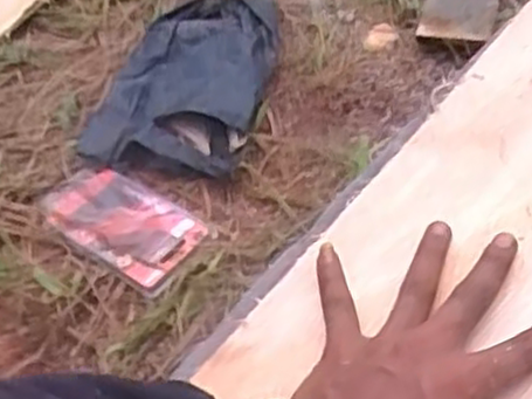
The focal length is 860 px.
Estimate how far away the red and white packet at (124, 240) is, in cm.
74.6
